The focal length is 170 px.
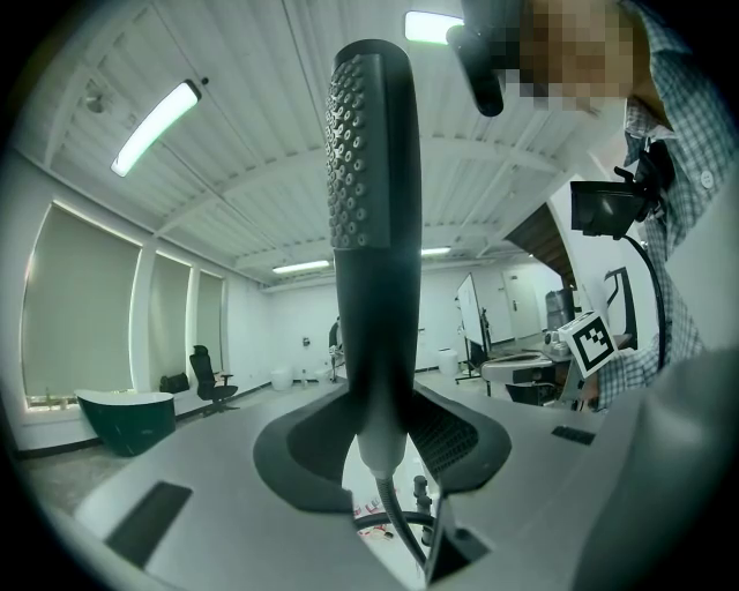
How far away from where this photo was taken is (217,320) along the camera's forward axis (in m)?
2.85

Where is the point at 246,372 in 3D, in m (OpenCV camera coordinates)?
(-2.925, 1.788, 3.225)

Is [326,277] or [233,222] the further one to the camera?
[326,277]

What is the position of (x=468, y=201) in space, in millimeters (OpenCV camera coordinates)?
(1487, -1484, 2397)

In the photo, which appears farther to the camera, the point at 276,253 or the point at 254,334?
the point at 254,334

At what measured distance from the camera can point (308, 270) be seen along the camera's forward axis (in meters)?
4.20

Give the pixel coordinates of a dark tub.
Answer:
(121, 417)

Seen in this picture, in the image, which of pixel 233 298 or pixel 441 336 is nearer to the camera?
pixel 233 298

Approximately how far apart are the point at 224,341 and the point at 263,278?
1.86m

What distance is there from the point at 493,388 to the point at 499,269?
3.58m

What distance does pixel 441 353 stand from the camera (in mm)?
3805

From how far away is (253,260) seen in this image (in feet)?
10.23

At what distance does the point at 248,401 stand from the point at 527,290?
764.5 centimetres

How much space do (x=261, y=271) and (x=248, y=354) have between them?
6.753ft

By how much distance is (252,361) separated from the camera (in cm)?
349.2

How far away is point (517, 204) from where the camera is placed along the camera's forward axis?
87.89 inches

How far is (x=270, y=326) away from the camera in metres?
4.43

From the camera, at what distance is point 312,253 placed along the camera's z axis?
3112 millimetres
